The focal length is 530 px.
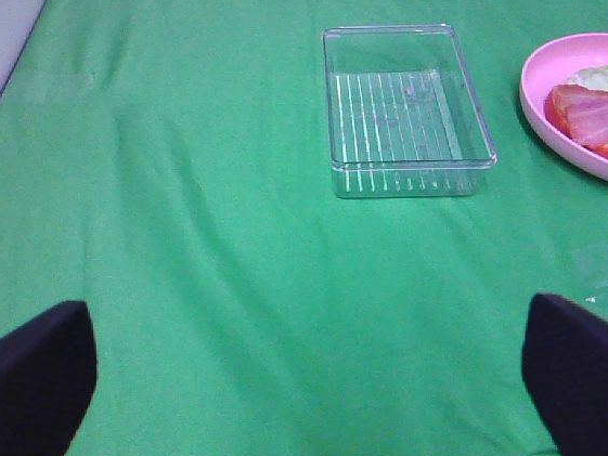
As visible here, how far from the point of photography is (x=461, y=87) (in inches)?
19.54

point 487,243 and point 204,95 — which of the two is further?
point 204,95

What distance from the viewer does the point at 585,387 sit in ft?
0.329

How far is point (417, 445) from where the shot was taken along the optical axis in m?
0.346

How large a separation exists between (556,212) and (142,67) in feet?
1.426

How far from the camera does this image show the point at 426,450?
1.128 feet

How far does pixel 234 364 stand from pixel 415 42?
37.0 cm

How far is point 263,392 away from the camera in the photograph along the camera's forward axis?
36.5 cm

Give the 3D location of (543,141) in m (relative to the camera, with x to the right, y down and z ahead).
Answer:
(0.226, -0.082, 0.501)

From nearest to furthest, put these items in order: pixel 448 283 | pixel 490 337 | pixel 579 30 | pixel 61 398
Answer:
pixel 61 398
pixel 490 337
pixel 448 283
pixel 579 30

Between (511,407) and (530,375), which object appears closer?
(530,375)

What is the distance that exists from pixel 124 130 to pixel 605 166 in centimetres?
43.2

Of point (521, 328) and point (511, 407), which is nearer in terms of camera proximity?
point (511, 407)

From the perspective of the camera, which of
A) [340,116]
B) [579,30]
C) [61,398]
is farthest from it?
[579,30]

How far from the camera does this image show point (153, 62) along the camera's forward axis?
57.5 centimetres

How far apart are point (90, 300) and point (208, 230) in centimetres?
10.2

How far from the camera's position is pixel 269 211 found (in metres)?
0.454

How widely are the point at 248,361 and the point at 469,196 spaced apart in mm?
234

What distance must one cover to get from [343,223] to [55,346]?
1.154 ft

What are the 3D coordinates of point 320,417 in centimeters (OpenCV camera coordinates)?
(1.1, 12.2, 35.5)

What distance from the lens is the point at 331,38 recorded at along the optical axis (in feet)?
1.757

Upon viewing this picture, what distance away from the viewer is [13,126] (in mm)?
516

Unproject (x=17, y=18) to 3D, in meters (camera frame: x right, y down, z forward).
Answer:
(-0.316, -0.231, 0.585)
